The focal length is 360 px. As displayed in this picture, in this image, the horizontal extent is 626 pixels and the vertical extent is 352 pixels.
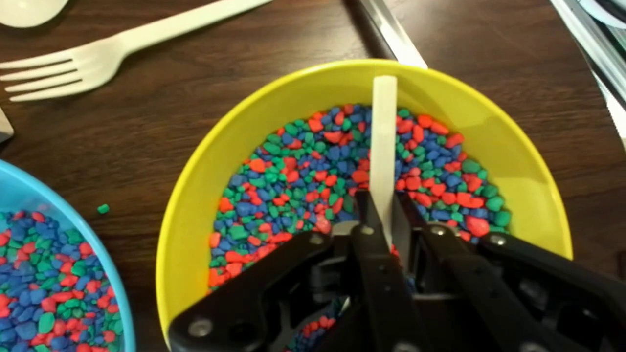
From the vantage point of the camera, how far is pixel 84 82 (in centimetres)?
19.9

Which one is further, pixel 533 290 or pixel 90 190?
pixel 90 190

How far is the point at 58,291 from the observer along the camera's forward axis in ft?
0.609

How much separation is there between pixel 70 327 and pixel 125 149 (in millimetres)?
97

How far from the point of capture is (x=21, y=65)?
0.188 metres

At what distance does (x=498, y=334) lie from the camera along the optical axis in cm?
7.3

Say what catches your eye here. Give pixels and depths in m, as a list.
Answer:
- pale utensil (383, 137): 0.162 m
- yellow bowl (528, 195): 0.164 m

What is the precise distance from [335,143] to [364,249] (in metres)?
0.078

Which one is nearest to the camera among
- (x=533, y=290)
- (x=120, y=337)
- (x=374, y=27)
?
(x=533, y=290)

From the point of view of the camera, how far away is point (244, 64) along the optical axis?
213 millimetres

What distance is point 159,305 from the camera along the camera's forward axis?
0.138 metres

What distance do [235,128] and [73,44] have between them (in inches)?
5.01

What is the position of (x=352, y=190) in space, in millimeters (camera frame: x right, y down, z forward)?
(19, 7, 184)

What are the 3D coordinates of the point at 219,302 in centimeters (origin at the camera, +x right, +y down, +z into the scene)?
(-2.4, 3.2, 9.1)

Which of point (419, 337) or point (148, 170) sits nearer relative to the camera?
point (419, 337)

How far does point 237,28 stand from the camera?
21.4 centimetres

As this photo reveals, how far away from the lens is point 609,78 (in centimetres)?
38.1

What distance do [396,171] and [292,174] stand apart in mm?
52
